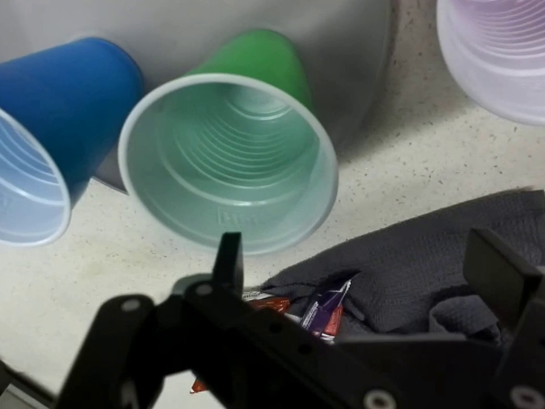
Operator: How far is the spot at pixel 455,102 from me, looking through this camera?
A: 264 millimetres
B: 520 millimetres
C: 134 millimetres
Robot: A
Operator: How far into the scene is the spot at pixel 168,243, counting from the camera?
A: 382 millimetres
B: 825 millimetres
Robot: A
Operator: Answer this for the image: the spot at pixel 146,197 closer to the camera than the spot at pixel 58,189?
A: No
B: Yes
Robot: B
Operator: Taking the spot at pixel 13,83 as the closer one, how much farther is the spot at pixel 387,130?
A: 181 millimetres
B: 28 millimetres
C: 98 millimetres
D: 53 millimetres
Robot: C
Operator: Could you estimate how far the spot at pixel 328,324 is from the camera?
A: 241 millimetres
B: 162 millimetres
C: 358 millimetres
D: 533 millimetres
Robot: C
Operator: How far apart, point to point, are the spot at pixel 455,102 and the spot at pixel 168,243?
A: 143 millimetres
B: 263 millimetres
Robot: B
